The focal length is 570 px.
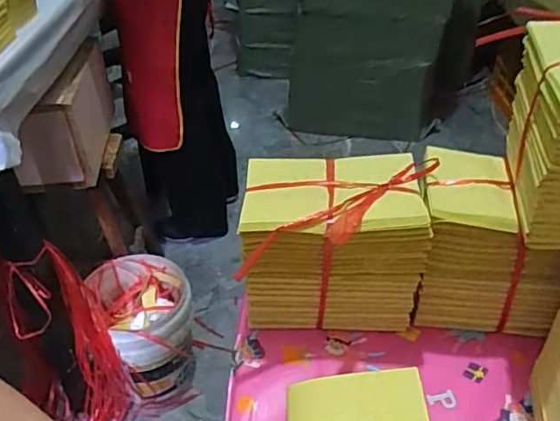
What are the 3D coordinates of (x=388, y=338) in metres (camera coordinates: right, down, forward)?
(0.107, 0.126, 0.558)

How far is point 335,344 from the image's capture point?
0.55 metres

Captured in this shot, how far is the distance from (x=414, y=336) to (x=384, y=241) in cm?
13.0

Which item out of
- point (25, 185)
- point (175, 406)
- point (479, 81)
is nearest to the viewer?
point (25, 185)

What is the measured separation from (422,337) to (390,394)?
0.397ft

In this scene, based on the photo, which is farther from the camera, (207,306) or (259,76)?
(259,76)

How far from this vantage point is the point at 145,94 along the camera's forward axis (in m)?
1.54

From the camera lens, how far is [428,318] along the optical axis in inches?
22.01

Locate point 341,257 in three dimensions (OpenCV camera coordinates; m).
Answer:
(0.053, 0.041, 0.500)

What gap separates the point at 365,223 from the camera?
489 mm

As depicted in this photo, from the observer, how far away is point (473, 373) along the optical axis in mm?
522

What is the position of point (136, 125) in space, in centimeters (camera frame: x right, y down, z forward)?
(-40.9, -24.1, 164.8)

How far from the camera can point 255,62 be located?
2525 mm

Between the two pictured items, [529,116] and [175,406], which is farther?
[175,406]

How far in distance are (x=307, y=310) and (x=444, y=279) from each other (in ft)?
0.43

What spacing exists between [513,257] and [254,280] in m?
0.23

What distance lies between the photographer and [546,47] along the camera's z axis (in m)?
0.50

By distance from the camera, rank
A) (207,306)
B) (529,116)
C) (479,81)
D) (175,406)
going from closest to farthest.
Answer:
(529,116) → (175,406) → (207,306) → (479,81)

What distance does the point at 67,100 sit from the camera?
1180 mm

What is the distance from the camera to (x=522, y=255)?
496mm

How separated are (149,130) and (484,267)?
123.8 cm

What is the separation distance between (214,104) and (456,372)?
147.1 cm

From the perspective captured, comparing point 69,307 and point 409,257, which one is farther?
point 69,307
